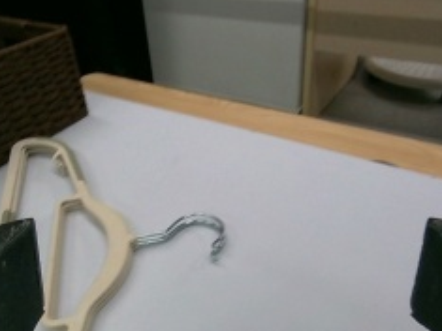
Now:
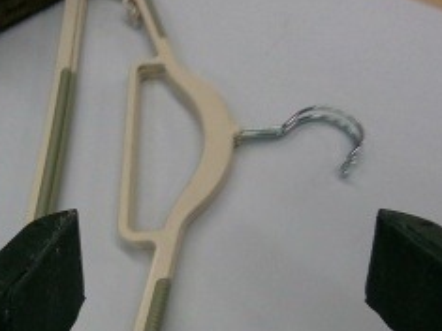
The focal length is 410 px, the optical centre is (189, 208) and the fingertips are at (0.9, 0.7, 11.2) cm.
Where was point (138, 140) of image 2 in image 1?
[60, 255]
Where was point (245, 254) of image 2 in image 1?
[139, 326]
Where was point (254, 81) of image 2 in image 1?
[148, 203]
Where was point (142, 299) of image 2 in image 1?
out of view
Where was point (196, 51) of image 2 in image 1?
[107, 187]
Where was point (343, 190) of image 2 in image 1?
[215, 272]
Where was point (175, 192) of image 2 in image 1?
[87, 288]
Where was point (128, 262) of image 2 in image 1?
out of view
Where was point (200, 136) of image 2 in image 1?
[106, 245]
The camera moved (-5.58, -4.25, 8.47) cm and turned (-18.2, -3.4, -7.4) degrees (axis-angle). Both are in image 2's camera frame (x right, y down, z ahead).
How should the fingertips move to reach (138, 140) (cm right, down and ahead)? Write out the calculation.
Match in image 1: (60, 255)
Lens distortion: small
With the camera's turn undone = (60, 255) rotated by (18.2, 3.4, 7.4) degrees = (88, 108)
Disparity in x = 88 - 138 = -50 px
Pixels from centre = 88 - 189 = -101 px
Depth = (focal length * move right - pixels from centre * move ahead) / disparity = (410 * (-5.58) - (-101) * 8.47) / (-50) = (-2287.8 - (-855.47)) / (-50) = -1432.33 / (-50) = 28.6 cm
Right of the camera = (x - centre x) * depth / focal length = (138 - 189) * 28.6 / 410 = -3.6 cm
Down from the camera = (y - centre y) * depth / focal length = (140 - 208) * 28.6 / 410 = -4.7 cm
From the fingertips = (right, down, depth) - fingertips = (-3.6, -4.7, 28.6) - (0.9, 0.7, 11.2) = (-4.5, -5.4, 17.4) cm
Would closing now pinch that exact spot? no
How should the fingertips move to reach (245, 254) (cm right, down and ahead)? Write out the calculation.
Match in image 1: (139, 326)
Lens distortion: small
With the camera's turn undone = (139, 326) rotated by (18.2, 3.4, 7.4) degrees = (159, 187)
Disparity in x = 159 - 245 = -86 px
Pixels from centre = 159 - 189 = -30 px
Depth = (focal length * move right - pixels from centre * move ahead) / disparity = (410 * (-5.58) - (-30) * 8.47) / (-86) = (-2287.8 - (-254.1)) / (-86) = -2033.7 / (-86) = 23.6 cm
Right of the camera = (x - centre x) * depth / focal length = (245 - 189) * 23.6 / 410 = 3.2 cm
Down from the camera = (y - centre y) * depth / focal length = (254 - 208) * 23.6 / 410 = 2.6 cm
From the fingertips = (right, down, depth) - fingertips = (3.2, 2.6, 23.6) - (0.9, 0.7, 11.2) = (2.3, 1.9, 12.4) cm
Would closing now pinch that exact spot? no
